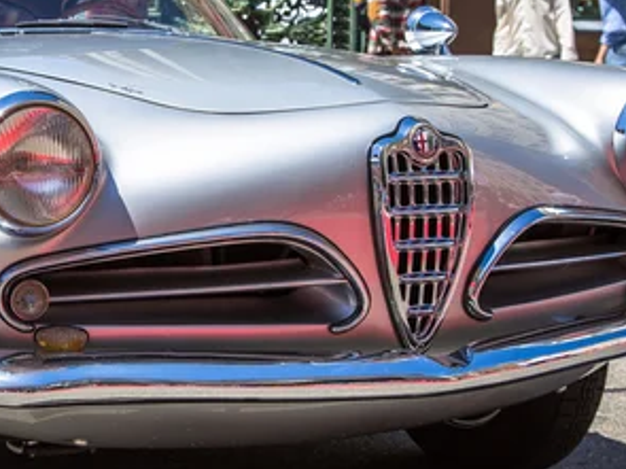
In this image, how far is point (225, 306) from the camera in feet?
10.3

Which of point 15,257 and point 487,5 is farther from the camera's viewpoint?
point 487,5

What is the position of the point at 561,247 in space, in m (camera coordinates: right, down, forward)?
(0.56, 0.03, 3.63)

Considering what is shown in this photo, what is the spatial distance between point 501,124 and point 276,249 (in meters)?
0.65

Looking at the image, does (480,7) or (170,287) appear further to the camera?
(480,7)

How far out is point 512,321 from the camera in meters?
3.41

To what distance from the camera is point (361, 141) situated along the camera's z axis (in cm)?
323

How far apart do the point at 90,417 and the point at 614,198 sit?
53.1 inches

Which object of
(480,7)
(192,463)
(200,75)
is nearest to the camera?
(200,75)

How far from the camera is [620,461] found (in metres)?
4.51

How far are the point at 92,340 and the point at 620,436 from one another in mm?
2319

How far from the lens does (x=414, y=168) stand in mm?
3250

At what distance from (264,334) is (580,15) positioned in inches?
384

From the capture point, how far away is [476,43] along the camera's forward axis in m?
11.6

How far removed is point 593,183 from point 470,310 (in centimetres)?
50

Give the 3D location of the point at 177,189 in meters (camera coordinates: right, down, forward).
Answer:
(-0.26, -0.09, 3.05)

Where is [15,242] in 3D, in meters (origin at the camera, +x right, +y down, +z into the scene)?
(-0.56, 0.02, 2.94)

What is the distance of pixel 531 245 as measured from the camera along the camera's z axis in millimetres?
3572

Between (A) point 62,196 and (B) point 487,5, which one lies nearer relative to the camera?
(A) point 62,196

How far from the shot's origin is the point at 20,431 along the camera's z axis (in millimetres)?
3009

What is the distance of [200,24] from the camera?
458 centimetres

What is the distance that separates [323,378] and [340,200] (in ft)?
1.20

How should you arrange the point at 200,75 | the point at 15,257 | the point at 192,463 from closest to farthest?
1. the point at 15,257
2. the point at 200,75
3. the point at 192,463
